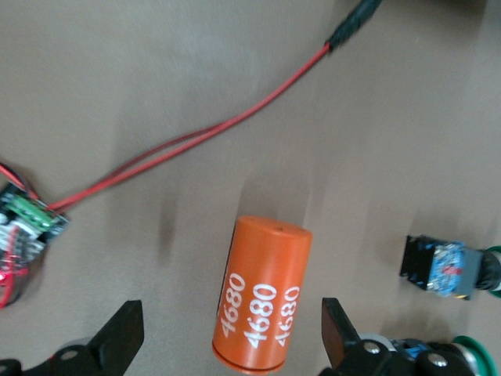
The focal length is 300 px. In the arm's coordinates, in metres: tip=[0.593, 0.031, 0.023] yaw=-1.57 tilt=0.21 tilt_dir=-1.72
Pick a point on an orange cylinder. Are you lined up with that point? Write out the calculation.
Orange cylinder: pixel (262, 301)
Spot straight below the gripper: (233, 306)
Offset right in the picture ≈ 0.014 m
Offset up in the picture ≈ 0.004 m
Picture right, in the arm's axes = (cos(yaw), sin(yaw)) = (cos(-1.57), sin(-1.57)) = (0.001, -1.000)
Picture up, in the arm's axes = (-sin(yaw), cos(yaw)) = (1.000, 0.001)
Move = offset right × picture right + offset up × picture up = 0.014 × (0.001, -1.000) + 0.004 × (1.000, 0.001) = (0.004, -0.014) m
Target = tip + move = (0.593, 0.031) + (0.004, -0.014) = (0.597, 0.017) m
Distance to move = √(0.004² + (-0.014)²) = 0.015 m
Lined up (within 0.02 m)? 0.015 < 0.02, so yes
